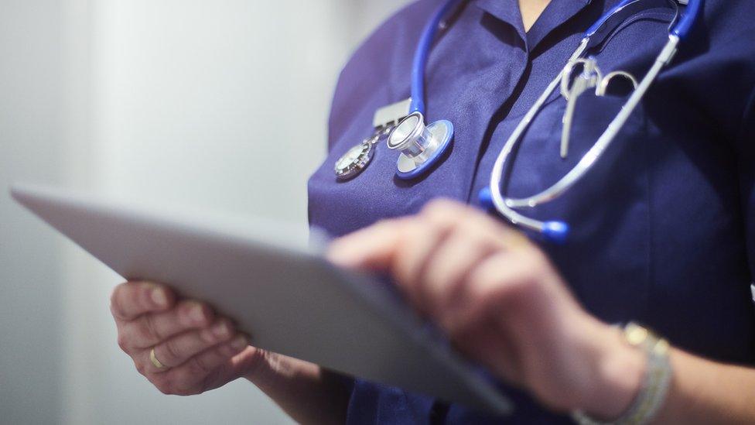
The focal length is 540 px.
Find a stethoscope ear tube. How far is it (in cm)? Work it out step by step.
Position in the image: (583, 164)
Edge pixels: (507, 218), (671, 34)
Size in pixels = √((671 − 507)² + (218 − 34)²) = 246 px
Real size ≈ 12.5 cm
Depth = focal length × real size ÷ size in pixels = 540 × 12.5 ÷ 246 = 27.4 cm
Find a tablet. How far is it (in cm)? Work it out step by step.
Position in the image: (270, 289)
Edge pixels: (18, 185), (510, 406)
Size in pixels = √((510 − 18)² + (406 − 185)²) = 539 px
Real size ≈ 23.0 cm
Depth = focal length × real size ÷ size in pixels = 540 × 23.0 ÷ 539 = 23.0 cm
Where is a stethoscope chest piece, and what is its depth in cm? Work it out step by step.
Position in the image: (419, 144)
Edge pixels: (396, 176), (442, 120)
Size in pixels = √((442 − 396)² + (176 − 120)²) = 72 px
Real size ≈ 4.6 cm
Depth = focal length × real size ÷ size in pixels = 540 × 4.6 ÷ 72 = 34.5 cm
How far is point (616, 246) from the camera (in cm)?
27.9
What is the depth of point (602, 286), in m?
0.279
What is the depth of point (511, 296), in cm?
18.5
